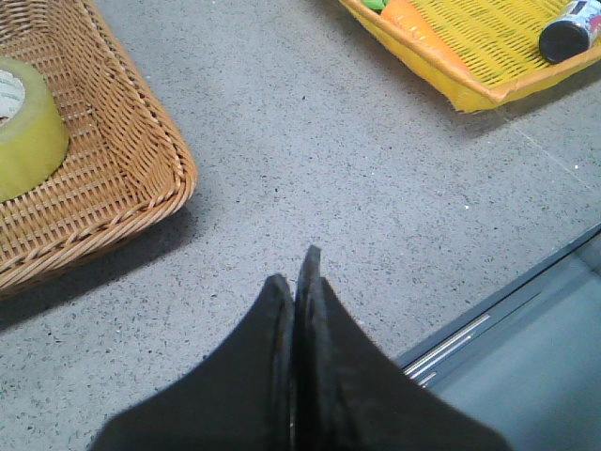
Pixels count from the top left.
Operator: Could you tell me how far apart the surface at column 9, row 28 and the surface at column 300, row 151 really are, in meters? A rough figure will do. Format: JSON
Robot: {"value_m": 0.31}
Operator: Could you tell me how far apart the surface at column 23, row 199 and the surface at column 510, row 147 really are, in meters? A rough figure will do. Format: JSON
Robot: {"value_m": 0.40}
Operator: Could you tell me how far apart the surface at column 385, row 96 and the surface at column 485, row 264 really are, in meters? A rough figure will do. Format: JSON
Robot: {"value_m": 0.19}
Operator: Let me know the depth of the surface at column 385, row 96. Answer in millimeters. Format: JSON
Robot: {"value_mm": 451}
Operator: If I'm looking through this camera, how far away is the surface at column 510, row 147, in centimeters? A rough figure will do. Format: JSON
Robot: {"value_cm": 42}
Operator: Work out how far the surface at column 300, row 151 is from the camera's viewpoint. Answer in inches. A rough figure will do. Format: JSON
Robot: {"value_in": 16}
